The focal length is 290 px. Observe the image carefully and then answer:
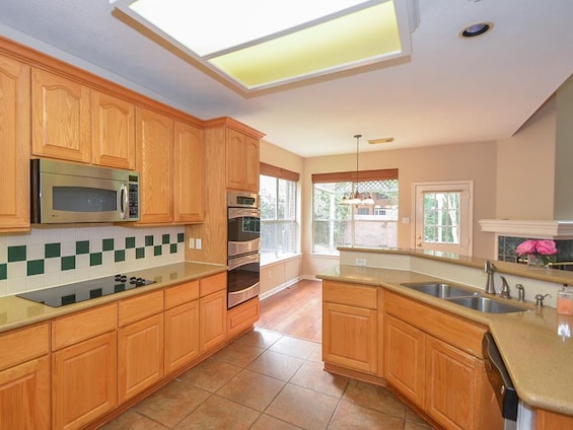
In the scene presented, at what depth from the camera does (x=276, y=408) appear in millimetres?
2233

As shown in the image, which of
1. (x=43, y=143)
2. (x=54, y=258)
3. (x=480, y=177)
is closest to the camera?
(x=43, y=143)

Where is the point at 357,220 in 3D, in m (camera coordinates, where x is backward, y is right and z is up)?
(-6.01, 1.43, -0.11)

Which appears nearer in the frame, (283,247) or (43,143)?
(43,143)

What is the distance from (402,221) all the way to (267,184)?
103 inches

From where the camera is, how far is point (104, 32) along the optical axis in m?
1.94

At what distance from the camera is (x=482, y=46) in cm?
215

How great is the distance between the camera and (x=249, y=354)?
9.97ft

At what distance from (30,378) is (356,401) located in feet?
7.21

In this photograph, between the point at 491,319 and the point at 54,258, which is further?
the point at 54,258

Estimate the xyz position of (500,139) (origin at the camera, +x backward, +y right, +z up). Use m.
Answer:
(-4.83, 3.42, 1.21)

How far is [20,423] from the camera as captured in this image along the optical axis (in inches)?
60.2

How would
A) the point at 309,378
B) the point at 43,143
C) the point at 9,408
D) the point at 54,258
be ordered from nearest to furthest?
the point at 9,408, the point at 43,143, the point at 54,258, the point at 309,378

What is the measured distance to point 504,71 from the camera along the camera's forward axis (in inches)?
100

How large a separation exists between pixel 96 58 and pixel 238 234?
2038mm

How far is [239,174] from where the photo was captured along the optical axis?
336 cm

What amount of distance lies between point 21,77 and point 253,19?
1.51m

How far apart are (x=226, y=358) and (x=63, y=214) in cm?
201

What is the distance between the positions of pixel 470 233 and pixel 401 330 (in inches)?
141

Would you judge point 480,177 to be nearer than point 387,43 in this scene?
No

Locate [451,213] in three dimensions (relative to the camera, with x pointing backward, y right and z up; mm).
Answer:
(-5239, 2882, 26)

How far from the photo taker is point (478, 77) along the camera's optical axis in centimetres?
266

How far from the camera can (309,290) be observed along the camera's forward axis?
551cm
